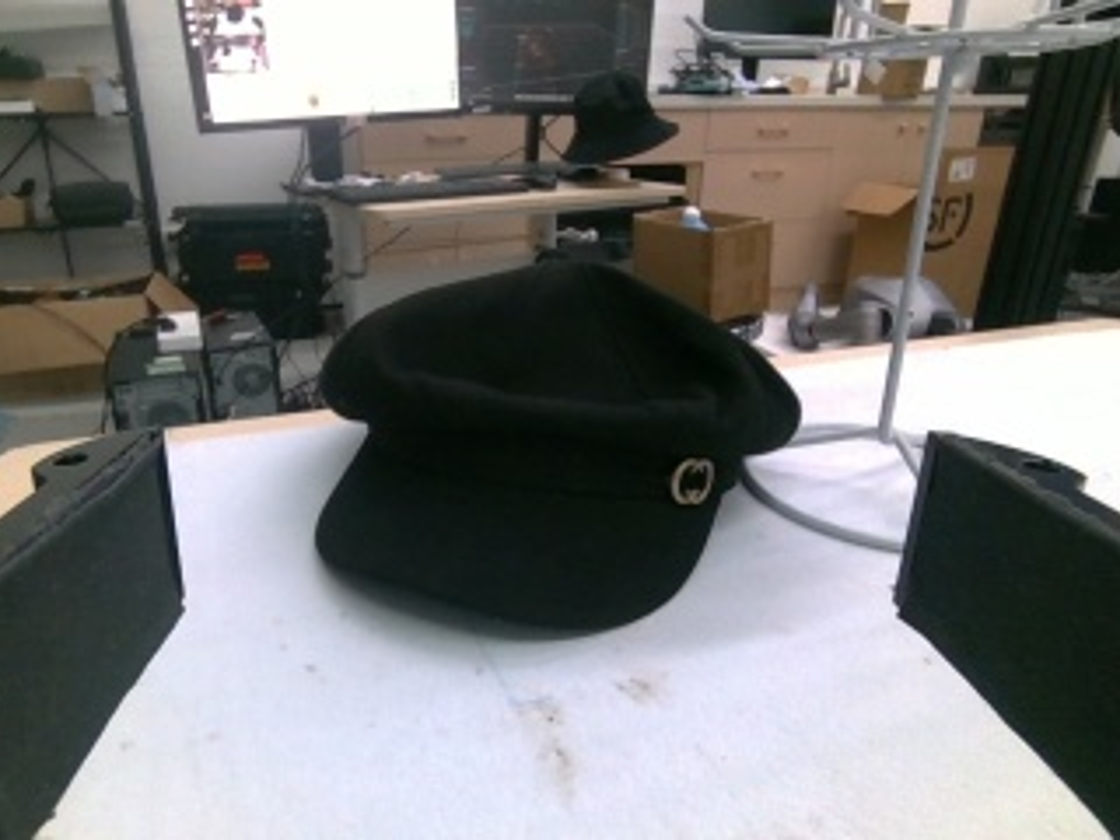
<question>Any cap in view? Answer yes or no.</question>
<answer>Yes</answer>
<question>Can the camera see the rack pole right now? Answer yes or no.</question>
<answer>Yes</answer>
